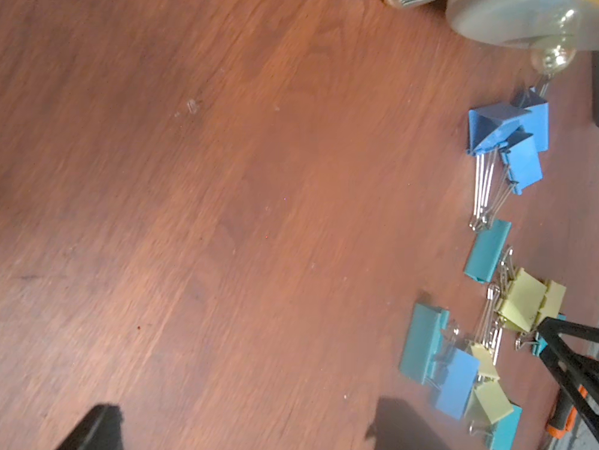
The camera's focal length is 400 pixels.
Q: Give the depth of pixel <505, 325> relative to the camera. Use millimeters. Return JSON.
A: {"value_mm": 438}
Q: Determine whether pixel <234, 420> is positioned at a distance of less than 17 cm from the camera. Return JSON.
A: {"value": false}
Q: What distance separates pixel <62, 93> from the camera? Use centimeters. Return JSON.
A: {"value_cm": 12.3}
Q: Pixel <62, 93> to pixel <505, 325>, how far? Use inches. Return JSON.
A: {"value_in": 17.4}
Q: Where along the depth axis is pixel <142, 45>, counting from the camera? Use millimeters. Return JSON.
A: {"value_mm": 137}
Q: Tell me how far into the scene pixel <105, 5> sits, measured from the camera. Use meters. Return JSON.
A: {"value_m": 0.125}
